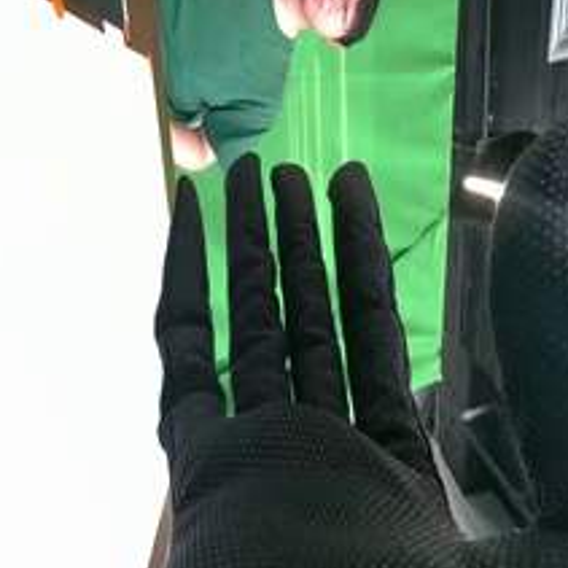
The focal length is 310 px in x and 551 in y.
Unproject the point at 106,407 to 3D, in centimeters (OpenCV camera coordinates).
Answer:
(-14.7, 5.8, 25.1)

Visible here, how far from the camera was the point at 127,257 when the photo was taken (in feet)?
1.006

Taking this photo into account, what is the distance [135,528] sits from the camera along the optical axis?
10.99 inches

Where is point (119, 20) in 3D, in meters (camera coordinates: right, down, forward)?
(-0.178, -0.161, 0.328)

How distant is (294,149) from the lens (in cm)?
131.5

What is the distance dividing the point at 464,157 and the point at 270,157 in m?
1.597

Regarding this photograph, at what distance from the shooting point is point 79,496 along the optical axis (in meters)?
0.210

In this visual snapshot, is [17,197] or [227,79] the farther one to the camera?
[227,79]

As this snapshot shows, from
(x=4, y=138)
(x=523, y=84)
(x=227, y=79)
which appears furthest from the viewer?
(x=523, y=84)

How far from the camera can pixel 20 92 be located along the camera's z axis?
187mm

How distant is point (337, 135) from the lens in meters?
1.317

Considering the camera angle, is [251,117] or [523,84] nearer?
[251,117]

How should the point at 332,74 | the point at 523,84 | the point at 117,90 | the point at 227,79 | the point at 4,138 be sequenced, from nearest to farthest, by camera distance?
the point at 4,138 < the point at 117,90 < the point at 227,79 < the point at 332,74 < the point at 523,84

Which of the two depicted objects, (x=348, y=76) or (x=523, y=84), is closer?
(x=348, y=76)

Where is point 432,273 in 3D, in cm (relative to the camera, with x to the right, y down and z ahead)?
(69.7, -2.8, 142.3)

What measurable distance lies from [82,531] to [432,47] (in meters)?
1.505

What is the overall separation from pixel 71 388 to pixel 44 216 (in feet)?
0.223

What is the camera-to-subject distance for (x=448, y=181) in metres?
1.361

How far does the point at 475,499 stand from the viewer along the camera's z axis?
2750 millimetres

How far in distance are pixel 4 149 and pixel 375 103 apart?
4.348ft

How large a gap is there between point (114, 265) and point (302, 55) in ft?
3.782

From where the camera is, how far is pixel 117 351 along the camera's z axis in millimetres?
273

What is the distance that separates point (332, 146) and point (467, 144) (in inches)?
54.88
